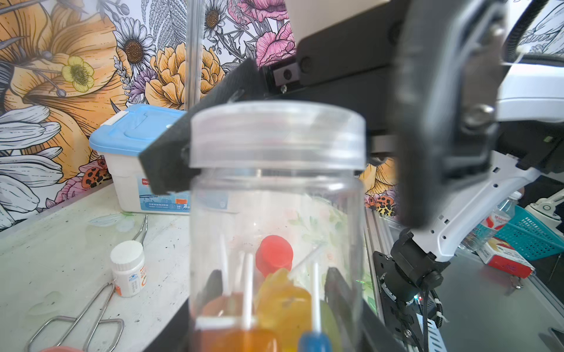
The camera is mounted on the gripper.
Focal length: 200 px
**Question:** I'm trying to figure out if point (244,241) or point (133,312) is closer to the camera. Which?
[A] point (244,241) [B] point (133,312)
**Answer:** A

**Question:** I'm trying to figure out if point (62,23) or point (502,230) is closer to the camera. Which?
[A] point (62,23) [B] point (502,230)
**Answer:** A

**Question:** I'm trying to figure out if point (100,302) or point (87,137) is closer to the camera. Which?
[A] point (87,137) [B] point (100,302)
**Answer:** B

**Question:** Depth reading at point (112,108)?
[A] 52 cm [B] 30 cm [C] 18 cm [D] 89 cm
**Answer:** A

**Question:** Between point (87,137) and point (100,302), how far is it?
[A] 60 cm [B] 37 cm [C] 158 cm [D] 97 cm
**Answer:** B

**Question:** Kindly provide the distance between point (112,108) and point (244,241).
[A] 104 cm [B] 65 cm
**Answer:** B

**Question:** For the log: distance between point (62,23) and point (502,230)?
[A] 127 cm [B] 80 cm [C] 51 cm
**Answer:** A

